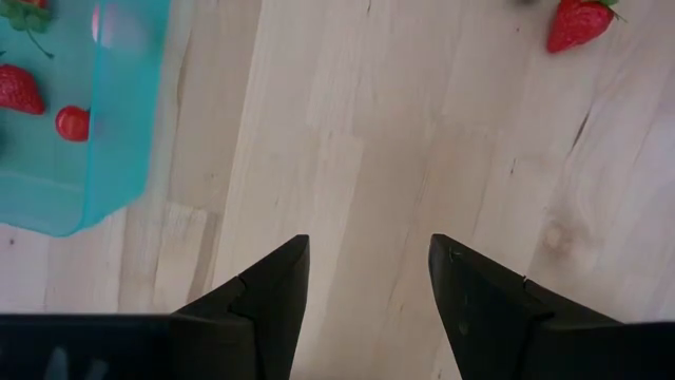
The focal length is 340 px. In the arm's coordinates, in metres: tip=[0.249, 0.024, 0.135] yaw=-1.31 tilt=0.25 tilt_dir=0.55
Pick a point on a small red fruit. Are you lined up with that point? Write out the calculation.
Small red fruit: at (74, 116)
Where the gripper would land: (369, 199)
Offset right in the image ≈ -0.212 m
Offset up in the image ≈ 0.062 m
Image right, in the arm's axes = (cos(yaw), sin(yaw)) = (cos(-1.31), sin(-1.31)) = (0.258, -0.966)
Image up, in the arm's axes = (-sin(yaw), cos(yaw)) = (0.966, 0.258)
Move = offset right * image right + offset up * image up = -0.212 * (0.258, -0.966) + 0.062 * (0.966, 0.258) = (0.005, 0.221) m
New position = tip + move = (0.249, 0.024) + (0.005, 0.221) = (0.254, 0.245) m
Distance to move = sqrt(0.005^2 + 0.221^2) = 0.221 m
Lined up (within 0.02 m)? 0.221 >= 0.02, so no
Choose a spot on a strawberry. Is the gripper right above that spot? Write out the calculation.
Strawberry: at (19, 94)
Where the gripper would land: (369, 199)
Offset right in the image ≈ -0.256 m
Offset up in the image ≈ 0.079 m
Image right, in the arm's axes = (cos(yaw), sin(yaw)) = (cos(-1.31), sin(-1.31)) = (0.258, -0.966)
Image up, in the arm's axes = (-sin(yaw), cos(yaw)) = (0.966, 0.258)
Move = offset right * image right + offset up * image up = -0.256 * (0.258, -0.966) + 0.079 * (0.966, 0.258) = (0.010, 0.268) m
New position = tip + move = (0.249, 0.024) + (0.010, 0.268) = (0.259, 0.292) m
Distance to move = sqrt(0.010^2 + 0.268^2) = 0.268 m
Lined up (within 0.02 m)? 0.268 >= 0.02, so no
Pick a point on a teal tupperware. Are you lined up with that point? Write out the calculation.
Teal tupperware: at (69, 181)
Where the gripper would land: (369, 199)
Offset right in the image ≈ -0.238 m
Offset up in the image ≈ 0.014 m
Image right, in the arm's axes = (cos(yaw), sin(yaw)) = (cos(-1.31), sin(-1.31)) = (0.258, -0.966)
Image up, in the arm's axes = (-sin(yaw), cos(yaw)) = (0.966, 0.258)
Move = offset right * image right + offset up * image up = -0.238 * (0.258, -0.966) + 0.014 * (0.966, 0.258) = (-0.048, 0.234) m
New position = tip + move = (0.249, 0.024) + (-0.048, 0.234) = (0.201, 0.258) m
Distance to move = sqrt((-0.048)^2 + 0.234^2) = 0.239 m
Lined up (within 0.02 m)? 0.239 >= 0.02, so no
